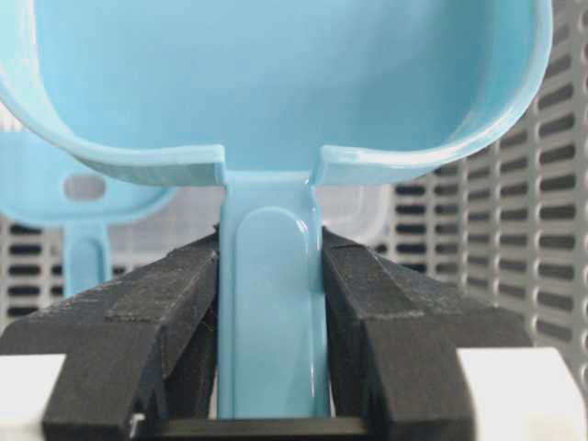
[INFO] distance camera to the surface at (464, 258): 15 in.
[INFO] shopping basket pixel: (541, 203)
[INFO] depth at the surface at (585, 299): 12 in.
